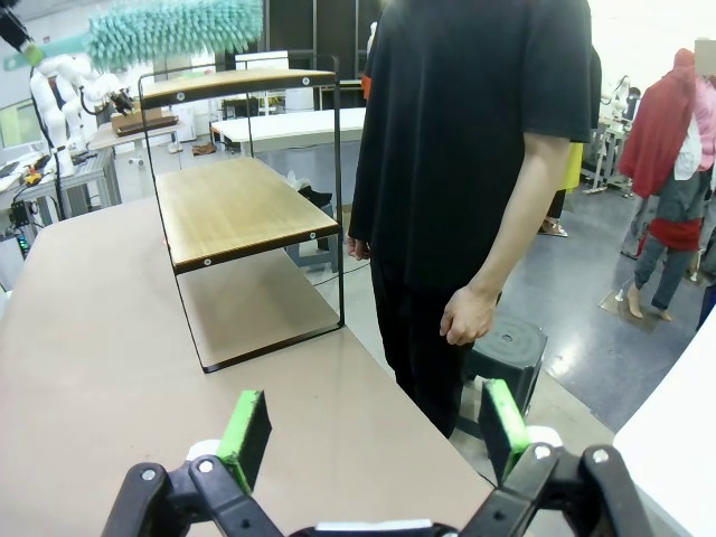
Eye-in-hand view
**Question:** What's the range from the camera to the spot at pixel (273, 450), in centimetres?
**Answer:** 39.7 centimeters

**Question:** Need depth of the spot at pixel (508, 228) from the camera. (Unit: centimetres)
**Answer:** 58.5 centimeters

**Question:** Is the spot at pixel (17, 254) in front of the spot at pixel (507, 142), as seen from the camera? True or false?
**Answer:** false

